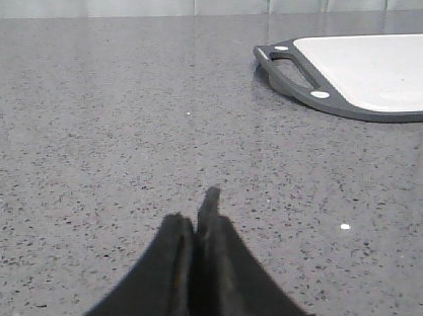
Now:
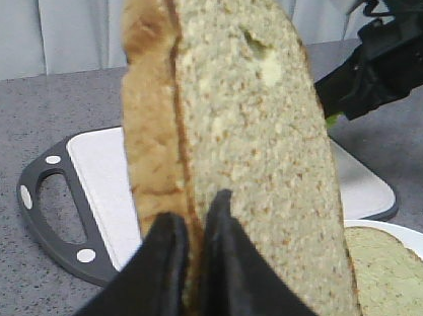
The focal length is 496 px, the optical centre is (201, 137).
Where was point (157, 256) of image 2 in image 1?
on the gripper
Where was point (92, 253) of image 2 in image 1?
[326, 94]
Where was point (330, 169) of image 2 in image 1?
out of view
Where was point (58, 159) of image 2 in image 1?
[286, 48]
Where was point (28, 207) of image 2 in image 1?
[266, 58]
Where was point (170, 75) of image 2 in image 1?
out of view
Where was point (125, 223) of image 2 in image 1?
[356, 82]
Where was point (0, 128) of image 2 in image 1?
[231, 35]
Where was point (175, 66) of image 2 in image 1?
out of view
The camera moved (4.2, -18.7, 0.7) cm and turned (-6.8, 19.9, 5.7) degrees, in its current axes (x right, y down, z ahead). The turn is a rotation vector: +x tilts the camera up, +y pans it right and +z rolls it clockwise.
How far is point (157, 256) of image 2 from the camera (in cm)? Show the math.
Match in image 1: it moves with the camera, so can't triangulate
Estimated depth ≈ 9.7 cm
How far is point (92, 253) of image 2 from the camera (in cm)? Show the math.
Match in image 1: (326, 94)
Lens distortion: small
Corrected for the turn = (326, 94) rotated by (6.8, -19.9, -5.7) degrees = (144, 31)
Parallax in y = 31 - 253 = -222 px
Pixels from centre = 31 - 137 = -106 px
Depth = (focal length * move down - pixels from centre * move ahead) / parallax = (496 * (-18.7) - (-106) * 0.7) / (-222) = (-9275.2 - (-74.2)) / (-222) = -9201 / (-222) = 41.4 cm
